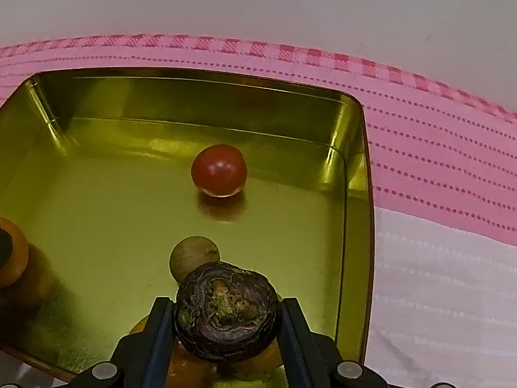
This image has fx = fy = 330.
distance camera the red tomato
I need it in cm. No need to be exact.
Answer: 18 cm
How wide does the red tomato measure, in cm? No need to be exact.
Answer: 3 cm
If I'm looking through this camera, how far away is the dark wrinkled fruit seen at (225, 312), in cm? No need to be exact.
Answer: 10 cm
